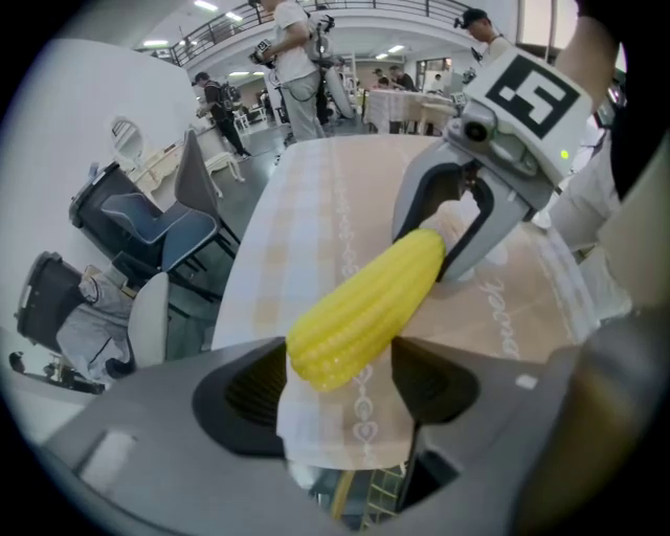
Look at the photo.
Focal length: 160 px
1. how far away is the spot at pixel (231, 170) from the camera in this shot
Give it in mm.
about 1720 mm
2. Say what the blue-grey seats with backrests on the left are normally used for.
sitting on
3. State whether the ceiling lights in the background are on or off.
on
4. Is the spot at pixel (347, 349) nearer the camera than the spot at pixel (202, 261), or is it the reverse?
the spot at pixel (347, 349)
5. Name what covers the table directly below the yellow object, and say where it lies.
A patterned tablecloth lies on the table, under the yellow object.
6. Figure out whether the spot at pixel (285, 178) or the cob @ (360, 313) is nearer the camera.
the cob @ (360, 313)
